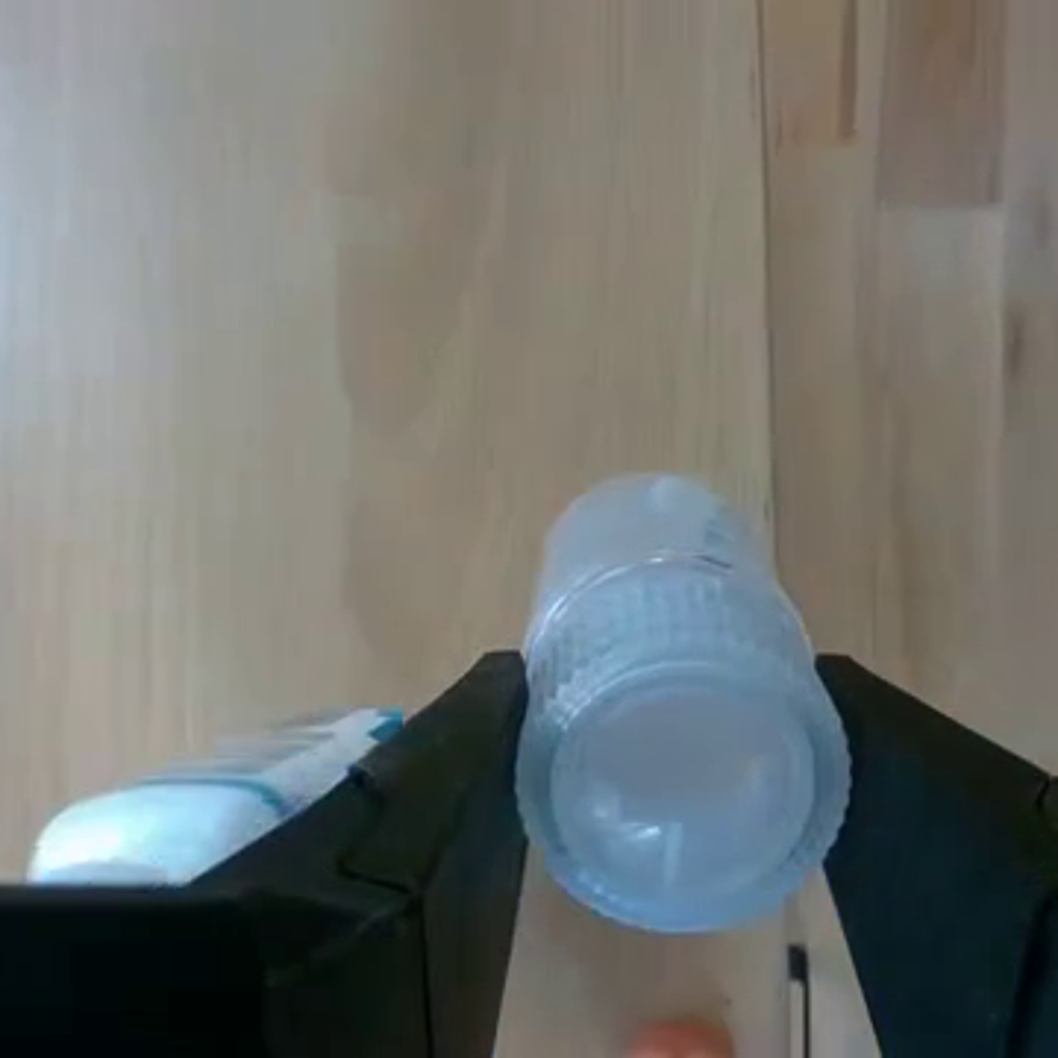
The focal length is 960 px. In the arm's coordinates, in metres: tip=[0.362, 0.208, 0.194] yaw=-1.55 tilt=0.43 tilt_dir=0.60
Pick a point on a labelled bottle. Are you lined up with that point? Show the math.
Labelled bottle: pixel (686, 765)
Spot straight below the gripper: (684, 702)
Error right in the image: about 0.004 m
Error up in the image: about -0.003 m
Image right, in the arm's axes = (cos(yaw), sin(yaw)) = (cos(-1.55), sin(-1.55)) = (0.021, -1.000)
Image up, in the arm's axes = (-sin(yaw), cos(yaw)) = (1.000, 0.021)
Move = error right * image right + error up * image up = 0.004 * (0.021, -1.000) + (-0.003) * (1.000, 0.021) = (-0.003, -0.004) m
Target = tip + move = (0.362, 0.208) + (-0.003, -0.004) = (0.359, 0.204) m
Distance to move = sqrt((-0.003)^2 + (-0.004)^2) = 0.005 m
Lined up (within 0.02 m)? 0.005 < 0.02, so yes
